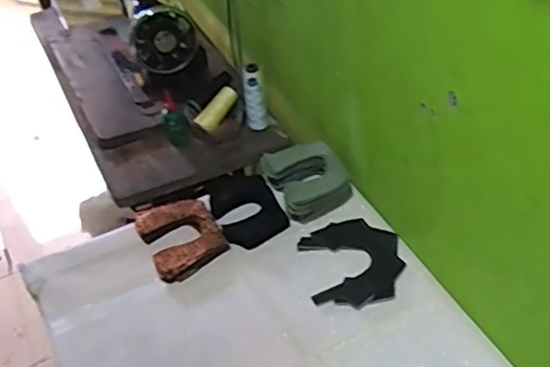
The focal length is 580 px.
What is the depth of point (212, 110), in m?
1.229
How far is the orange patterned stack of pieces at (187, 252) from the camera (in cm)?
104.4
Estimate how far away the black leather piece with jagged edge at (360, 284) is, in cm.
104.2
